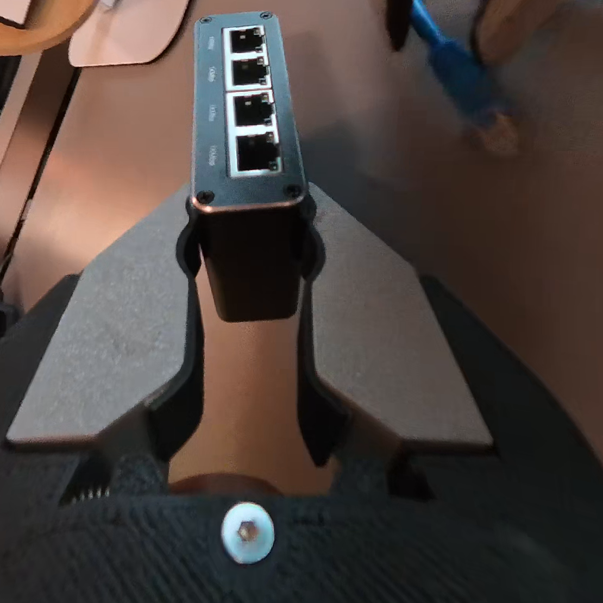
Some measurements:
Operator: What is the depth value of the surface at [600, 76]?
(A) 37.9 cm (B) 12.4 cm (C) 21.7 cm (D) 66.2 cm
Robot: (B)
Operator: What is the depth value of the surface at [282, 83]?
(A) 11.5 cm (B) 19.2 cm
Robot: (A)
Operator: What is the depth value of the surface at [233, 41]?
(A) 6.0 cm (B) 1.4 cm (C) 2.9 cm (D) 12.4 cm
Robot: (D)
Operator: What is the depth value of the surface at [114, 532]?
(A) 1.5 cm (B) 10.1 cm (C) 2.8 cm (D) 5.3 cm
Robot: (D)
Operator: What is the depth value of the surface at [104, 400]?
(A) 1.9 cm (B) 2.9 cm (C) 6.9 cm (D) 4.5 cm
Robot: (C)
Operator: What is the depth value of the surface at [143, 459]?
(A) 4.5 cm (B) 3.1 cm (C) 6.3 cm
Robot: (C)
